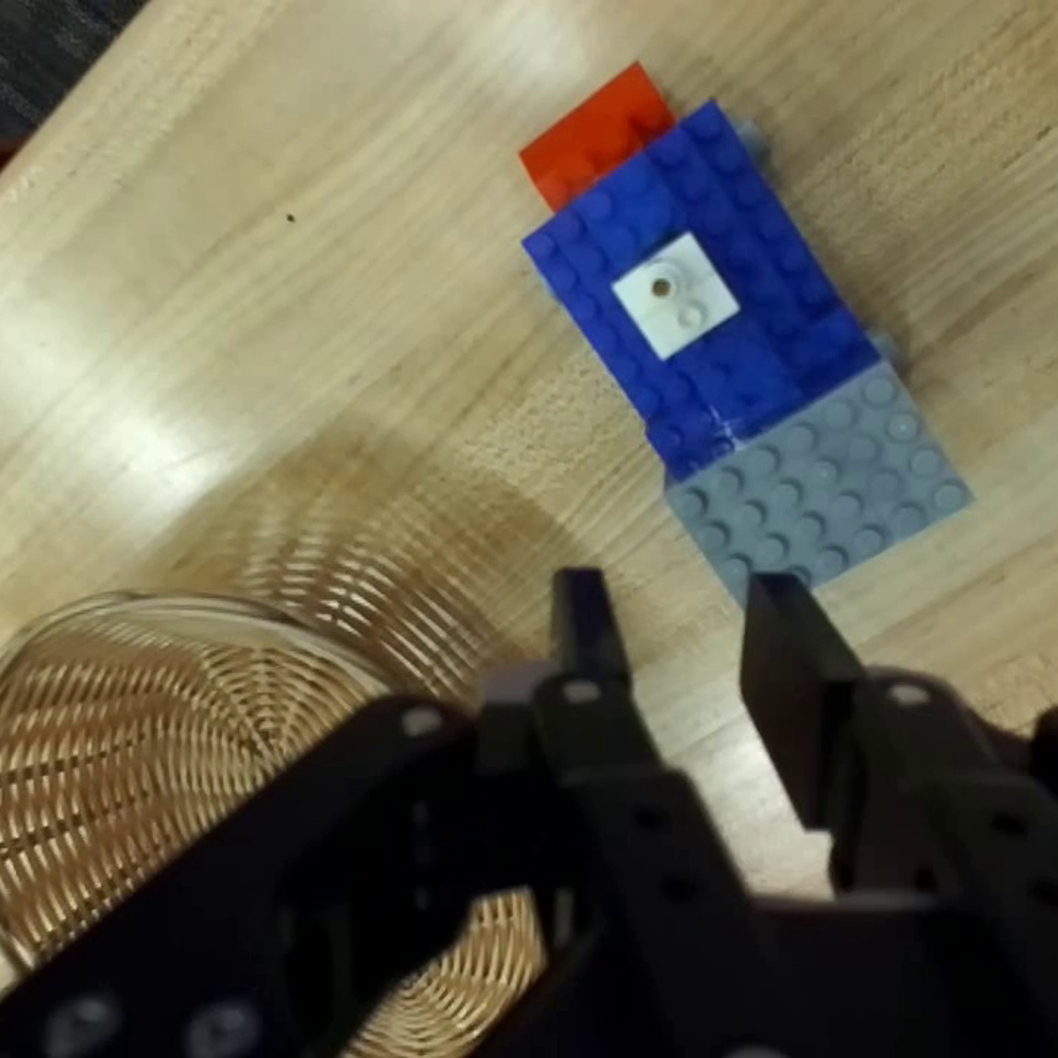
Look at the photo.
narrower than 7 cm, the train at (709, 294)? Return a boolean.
true

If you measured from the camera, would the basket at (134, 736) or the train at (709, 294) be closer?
train

